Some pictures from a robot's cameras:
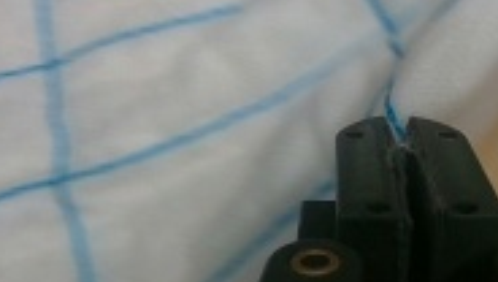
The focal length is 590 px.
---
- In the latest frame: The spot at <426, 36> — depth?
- 16.4 centimeters
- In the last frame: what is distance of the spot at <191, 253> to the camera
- 14.8 centimeters
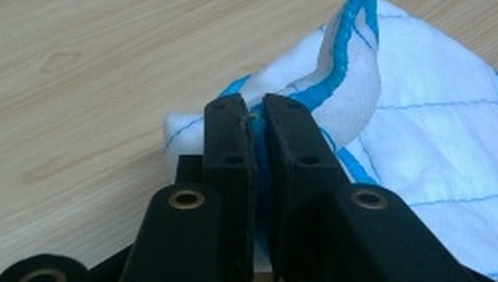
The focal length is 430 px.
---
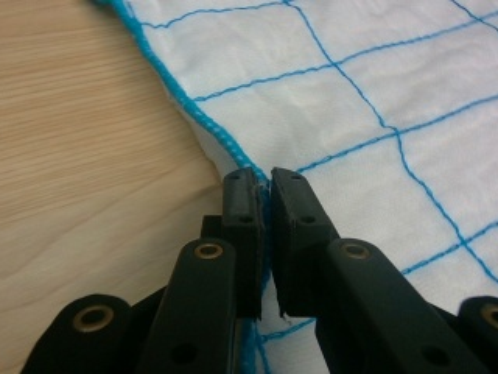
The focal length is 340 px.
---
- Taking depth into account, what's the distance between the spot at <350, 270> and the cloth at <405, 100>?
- 11.2 centimeters
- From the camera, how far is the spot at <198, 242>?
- 7.3 centimeters
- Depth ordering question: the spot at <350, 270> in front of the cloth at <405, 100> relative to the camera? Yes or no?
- Yes
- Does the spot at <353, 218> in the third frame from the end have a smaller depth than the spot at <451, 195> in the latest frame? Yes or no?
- Yes
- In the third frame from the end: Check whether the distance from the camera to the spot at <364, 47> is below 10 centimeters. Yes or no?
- No
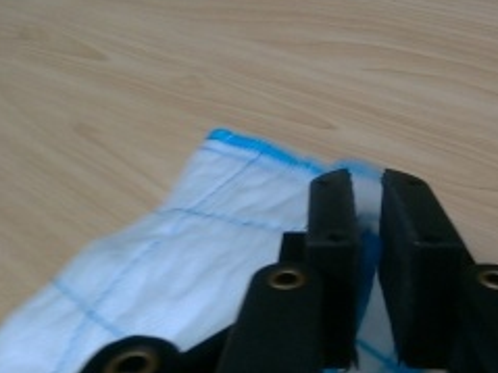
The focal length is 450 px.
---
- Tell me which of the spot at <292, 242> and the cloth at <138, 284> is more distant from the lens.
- The cloth at <138, 284>
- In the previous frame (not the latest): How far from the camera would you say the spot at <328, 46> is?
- 16.2 centimeters
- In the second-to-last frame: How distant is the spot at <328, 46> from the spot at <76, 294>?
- 14.7 centimeters
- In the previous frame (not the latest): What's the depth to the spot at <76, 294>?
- 9.4 centimeters
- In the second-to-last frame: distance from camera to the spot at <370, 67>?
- 15.9 centimeters
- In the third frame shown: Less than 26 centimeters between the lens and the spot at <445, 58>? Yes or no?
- Yes
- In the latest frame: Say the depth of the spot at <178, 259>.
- 18.2 centimeters
